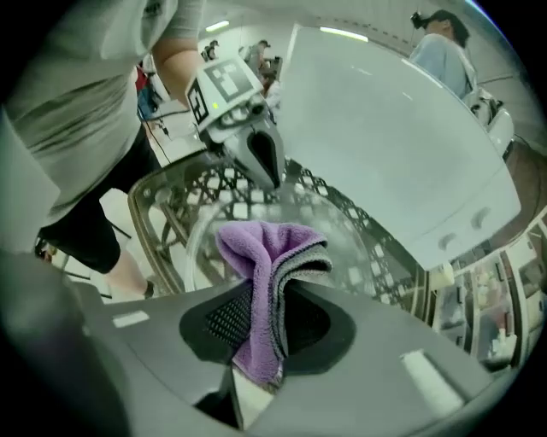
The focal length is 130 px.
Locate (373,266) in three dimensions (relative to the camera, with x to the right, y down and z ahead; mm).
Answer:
(187, 95, 192)

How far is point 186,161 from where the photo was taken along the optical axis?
0.24 m

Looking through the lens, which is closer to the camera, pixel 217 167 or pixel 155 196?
pixel 155 196

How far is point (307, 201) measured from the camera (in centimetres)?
24.9

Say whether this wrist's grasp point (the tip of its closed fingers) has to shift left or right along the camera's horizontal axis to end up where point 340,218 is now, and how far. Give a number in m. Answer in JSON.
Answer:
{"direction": "right", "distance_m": 0.145}

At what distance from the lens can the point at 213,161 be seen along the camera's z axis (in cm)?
26.3

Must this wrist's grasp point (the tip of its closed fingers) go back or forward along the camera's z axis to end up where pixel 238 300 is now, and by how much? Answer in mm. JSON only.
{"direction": "back", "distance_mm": 31}

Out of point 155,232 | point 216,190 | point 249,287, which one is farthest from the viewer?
point 216,190

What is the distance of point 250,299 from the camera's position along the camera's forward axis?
85 mm

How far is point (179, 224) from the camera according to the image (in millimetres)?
172

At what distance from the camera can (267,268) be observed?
0.09m

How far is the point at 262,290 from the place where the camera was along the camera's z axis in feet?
0.28

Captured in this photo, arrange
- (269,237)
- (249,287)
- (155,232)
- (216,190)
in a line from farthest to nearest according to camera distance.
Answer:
(216,190), (155,232), (269,237), (249,287)

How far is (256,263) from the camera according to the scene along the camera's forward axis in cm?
9.4

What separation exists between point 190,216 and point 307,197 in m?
0.22

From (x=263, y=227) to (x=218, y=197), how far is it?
0.14 meters

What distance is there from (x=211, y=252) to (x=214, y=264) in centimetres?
1.7

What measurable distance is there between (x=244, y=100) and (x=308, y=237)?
16.7cm

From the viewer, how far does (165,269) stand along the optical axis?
13.2cm

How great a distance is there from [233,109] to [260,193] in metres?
0.14

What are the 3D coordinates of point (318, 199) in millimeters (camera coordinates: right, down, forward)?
(96, -34, 260)

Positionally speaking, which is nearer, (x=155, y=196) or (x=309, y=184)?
(x=155, y=196)

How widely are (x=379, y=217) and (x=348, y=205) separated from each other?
0.07 m

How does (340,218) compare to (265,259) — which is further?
(340,218)

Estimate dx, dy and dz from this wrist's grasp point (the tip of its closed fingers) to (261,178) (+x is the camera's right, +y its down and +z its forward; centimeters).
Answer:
(-0.8, -10.8, 8.0)

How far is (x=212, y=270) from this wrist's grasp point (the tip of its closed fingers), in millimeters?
83

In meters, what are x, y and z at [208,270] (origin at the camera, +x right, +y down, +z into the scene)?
(-0.081, 0.070, 0.148)
